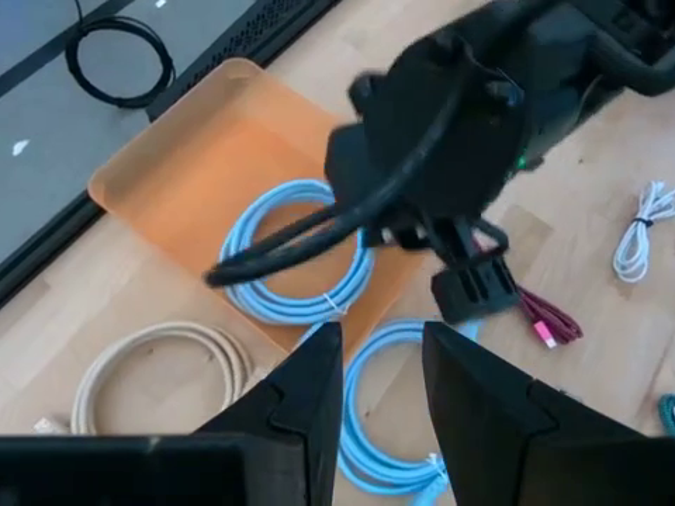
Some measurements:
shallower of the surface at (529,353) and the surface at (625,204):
the surface at (529,353)
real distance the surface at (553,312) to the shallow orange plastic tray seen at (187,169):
37.0 centimetres
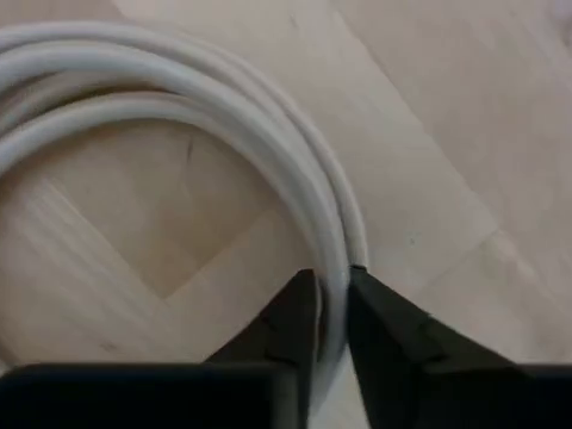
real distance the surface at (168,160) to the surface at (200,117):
1.6 centimetres
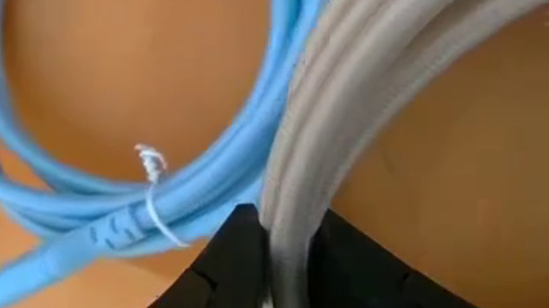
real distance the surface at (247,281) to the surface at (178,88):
8.5 centimetres
